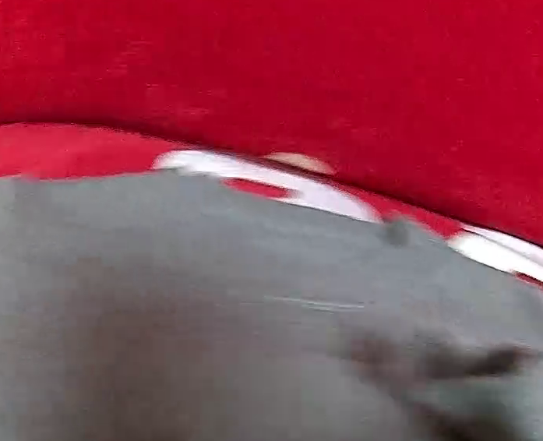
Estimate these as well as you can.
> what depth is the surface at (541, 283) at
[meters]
0.287 m
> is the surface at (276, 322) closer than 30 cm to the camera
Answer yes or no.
Yes
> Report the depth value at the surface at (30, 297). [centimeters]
19.1 cm
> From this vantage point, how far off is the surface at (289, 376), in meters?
0.189 m
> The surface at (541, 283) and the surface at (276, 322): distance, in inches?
7.7 in
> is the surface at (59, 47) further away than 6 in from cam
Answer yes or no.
Yes
